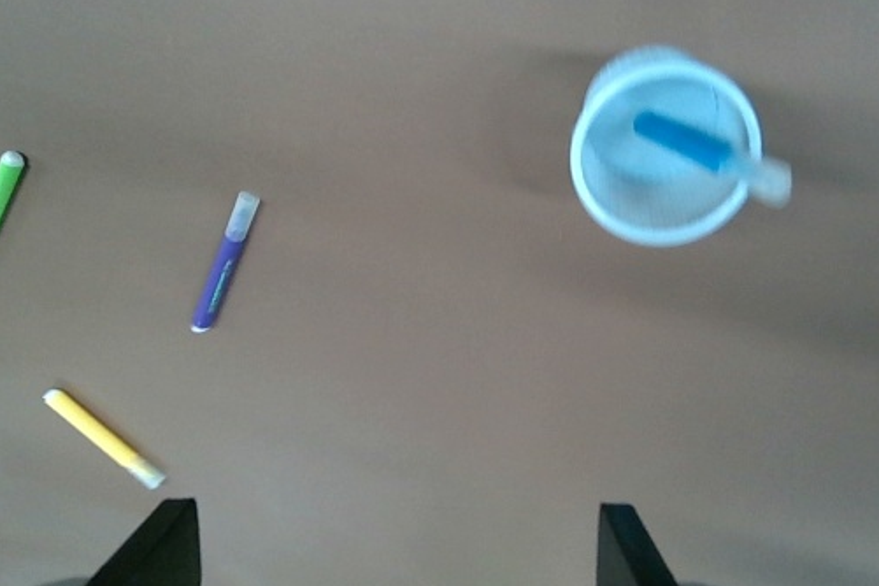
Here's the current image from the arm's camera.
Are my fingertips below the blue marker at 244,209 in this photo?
yes
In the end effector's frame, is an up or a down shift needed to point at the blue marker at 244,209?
up
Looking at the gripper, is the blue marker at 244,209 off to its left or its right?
left
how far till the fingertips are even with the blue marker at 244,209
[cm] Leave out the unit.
34.7
